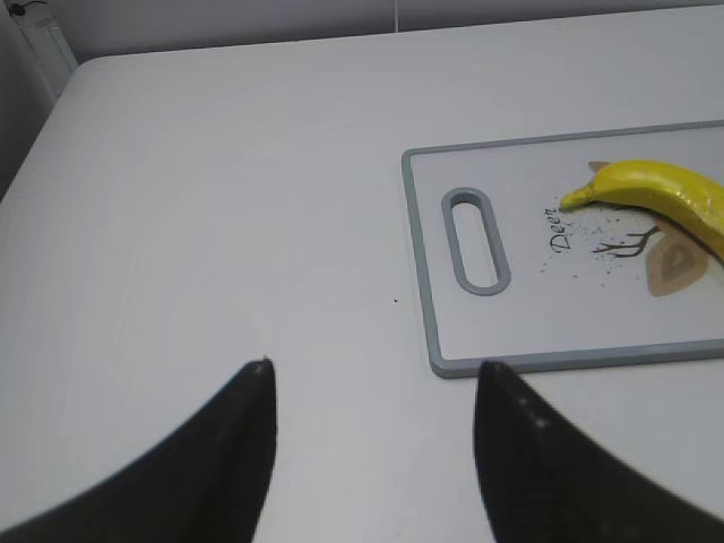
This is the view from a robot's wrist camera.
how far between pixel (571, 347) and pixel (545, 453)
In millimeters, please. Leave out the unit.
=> 311
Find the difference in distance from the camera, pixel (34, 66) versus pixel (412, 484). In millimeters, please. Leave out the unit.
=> 311
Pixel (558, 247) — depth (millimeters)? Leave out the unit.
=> 426
